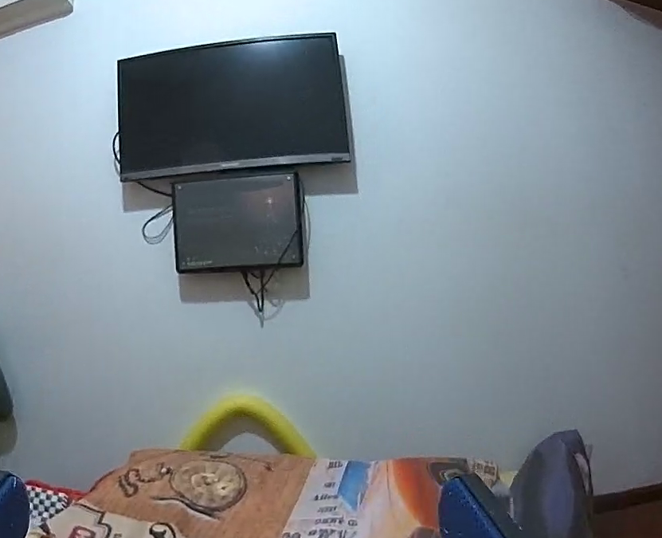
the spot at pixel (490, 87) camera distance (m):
1.56
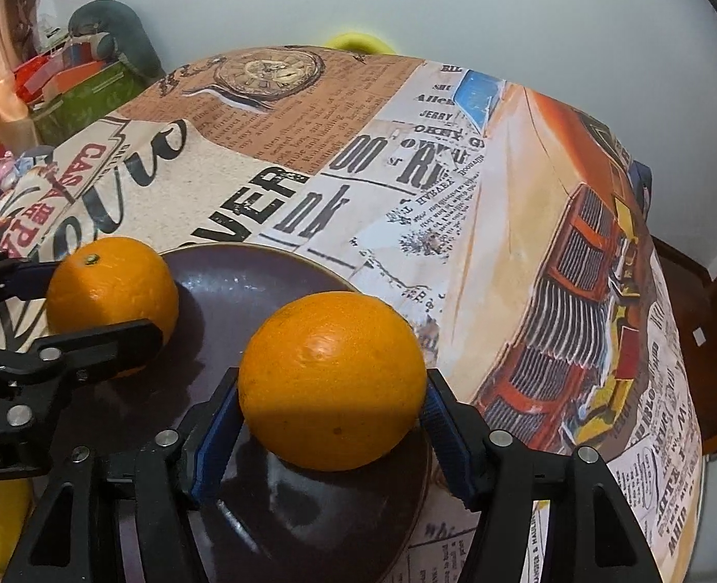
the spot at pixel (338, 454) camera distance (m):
0.09
